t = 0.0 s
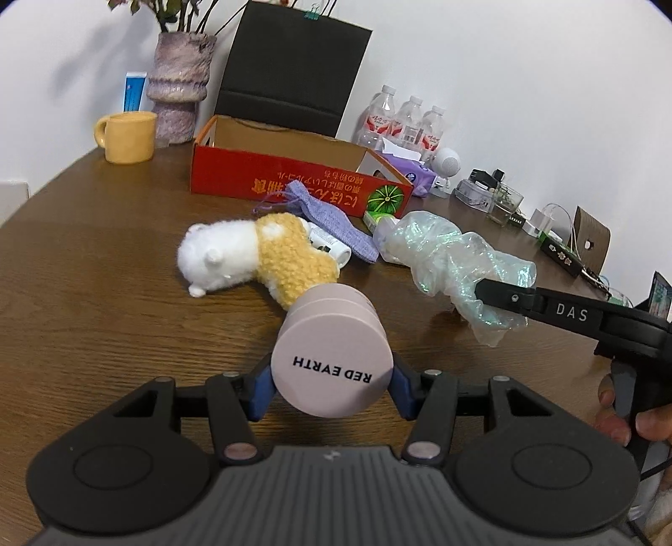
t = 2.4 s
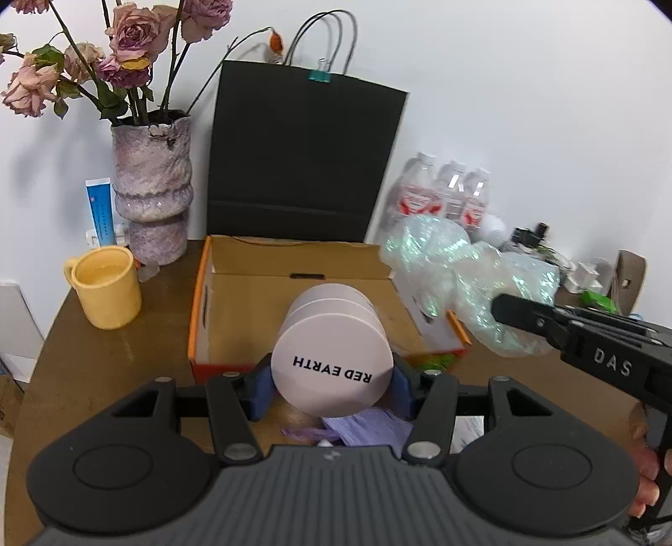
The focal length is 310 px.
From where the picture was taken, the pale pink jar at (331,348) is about 12.2 cm away.
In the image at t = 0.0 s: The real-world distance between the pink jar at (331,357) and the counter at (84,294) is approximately 21.7 cm.
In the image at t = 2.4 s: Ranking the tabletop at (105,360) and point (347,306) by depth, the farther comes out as the tabletop at (105,360).
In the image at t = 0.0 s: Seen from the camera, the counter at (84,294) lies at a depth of 19.8 cm.
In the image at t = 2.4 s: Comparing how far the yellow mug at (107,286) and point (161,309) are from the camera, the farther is point (161,309).
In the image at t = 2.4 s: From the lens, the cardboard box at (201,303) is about 34.1 cm away.
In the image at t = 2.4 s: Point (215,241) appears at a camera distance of 43.8 cm.
